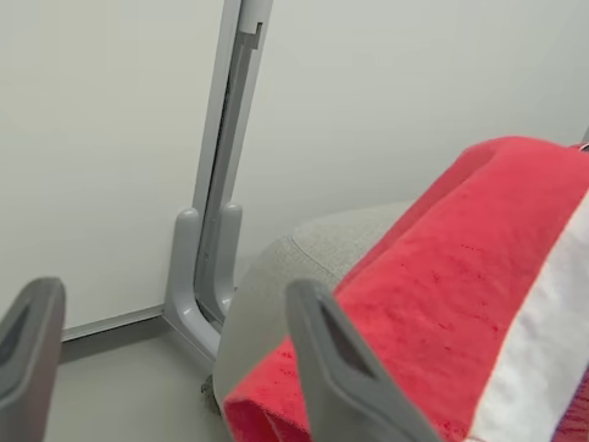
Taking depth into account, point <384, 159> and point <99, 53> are 58.8 cm apart.
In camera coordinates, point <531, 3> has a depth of 116.5 cm.
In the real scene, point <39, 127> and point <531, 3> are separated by 92.5 cm, point to point.
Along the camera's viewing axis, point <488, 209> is 18.5 cm out.
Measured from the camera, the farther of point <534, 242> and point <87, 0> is point <87, 0>.
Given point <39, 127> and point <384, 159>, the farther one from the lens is point <384, 159>.
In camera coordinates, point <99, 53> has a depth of 64.9 cm.
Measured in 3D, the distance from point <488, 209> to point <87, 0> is 56.2 cm.
